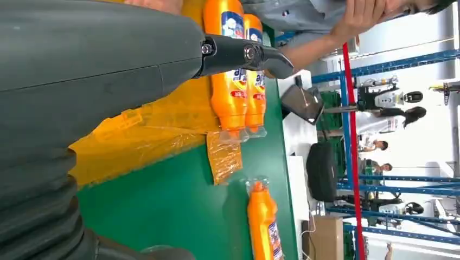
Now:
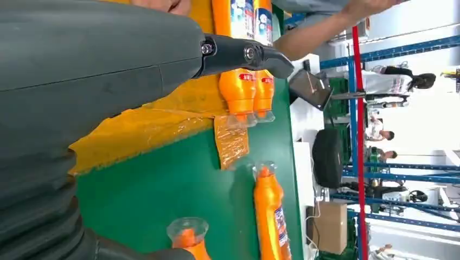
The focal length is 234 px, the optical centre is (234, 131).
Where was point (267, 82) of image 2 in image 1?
[259, 98]
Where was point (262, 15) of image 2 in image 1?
[253, 35]
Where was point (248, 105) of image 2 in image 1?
[240, 121]
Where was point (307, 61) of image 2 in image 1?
[298, 77]
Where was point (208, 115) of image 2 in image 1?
[200, 131]
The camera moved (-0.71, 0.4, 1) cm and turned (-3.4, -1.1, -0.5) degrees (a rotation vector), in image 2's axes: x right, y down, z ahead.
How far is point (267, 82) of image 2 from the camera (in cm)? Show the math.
In image 1: (259, 98)
Lens distortion: small
Corrected for the turn = (259, 98) rotated by (3.4, 1.1, 0.5) degrees = (264, 84)
Shift in x = 264 - 267 = -3 px, too small to triangulate
Depth ≈ 54.1 cm
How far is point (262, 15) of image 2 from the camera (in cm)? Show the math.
In image 1: (253, 35)
Lens distortion: small
Corrected for the turn = (253, 35) rotated by (3.4, 1.1, 0.5) degrees = (259, 18)
Shift in x = 259 - 262 = -3 px, too small to triangulate
Depth ≈ 53.2 cm
